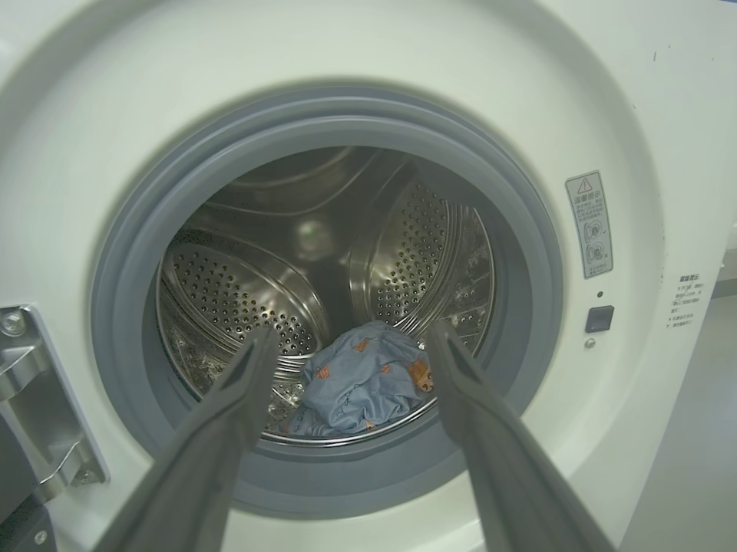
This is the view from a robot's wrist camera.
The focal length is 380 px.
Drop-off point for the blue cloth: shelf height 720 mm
I'm trying to tell which is farther from the camera, the spot at x=654, y=105 or the spot at x=324, y=532. spot at x=324, y=532
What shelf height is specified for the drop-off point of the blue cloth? 720 mm
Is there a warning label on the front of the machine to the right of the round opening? Yes, there is a warning label to the right of the opening.
Checking: how far is the spot at x=423, y=513 from my camera right now, in millimetres? A rough figure will do. Number only. 333
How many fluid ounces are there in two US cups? 16 fluid ounces
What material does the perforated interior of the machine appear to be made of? Shiny metal, likely stainless steel
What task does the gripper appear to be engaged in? Unloading or loading laundry
Report the depth difference of the spot at x=359, y=182 with respect to the spot at x=136, y=352. Report lengths in millimetres. A rough figure will do. Number only. 317
Check the photo: how much farther is the steel drum at x=312, y=244 than the spot at x=279, y=47, in millimetres? A rough figure will do. Number only. 398
